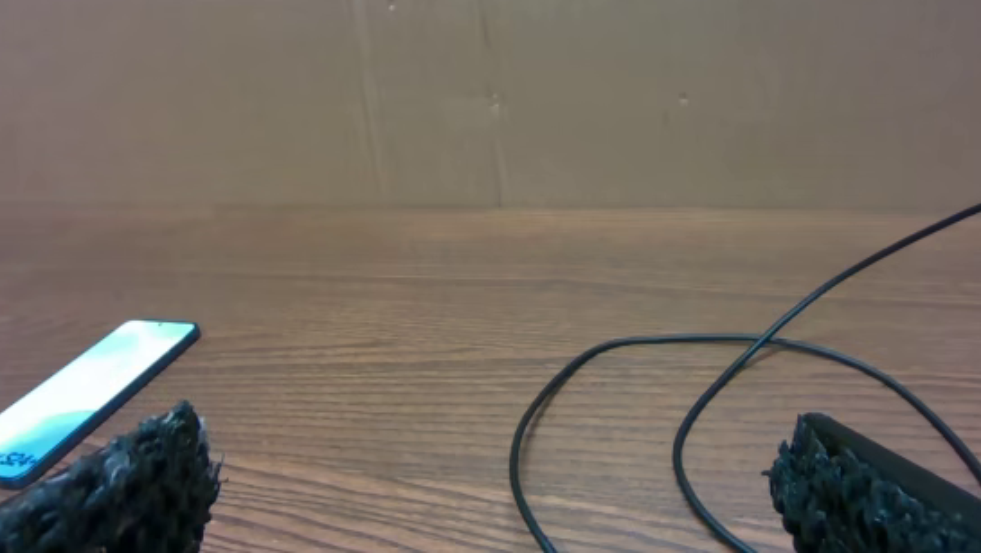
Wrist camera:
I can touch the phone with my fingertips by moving thirty-one centimetres left, twenty centimetres down and twenty centimetres forward.
